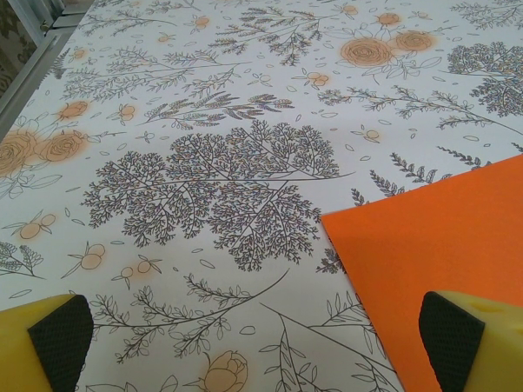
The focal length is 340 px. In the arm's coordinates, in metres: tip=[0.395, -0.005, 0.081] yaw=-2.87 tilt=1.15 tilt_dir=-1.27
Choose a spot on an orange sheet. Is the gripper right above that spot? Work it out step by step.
Orange sheet: at (436, 245)
Spot straight below the gripper: (267, 362)
Offset right in the picture ≈ 0.088 m
Offset up in the picture ≈ 0.050 m
Picture right, in the arm's axes = (cos(yaw), sin(yaw)) = (cos(-2.87), sin(-2.87)) = (-0.963, -0.268)
Picture up, in the arm's axes = (-sin(yaw), cos(yaw)) = (0.268, -0.963)
Move = offset right × picture right + offset up × picture up = 0.088 × (-0.963, -0.268) + 0.050 × (0.268, -0.963) = (-0.071, -0.072) m
Goal = tip + move = (0.395, -0.005) + (-0.071, -0.072) = (0.324, -0.077) m
Distance to move = √((-0.071)² + (-0.072)²) = 0.101 m
Lined up (within 0.02 m)? 0.101 ≥ 0.02, so no
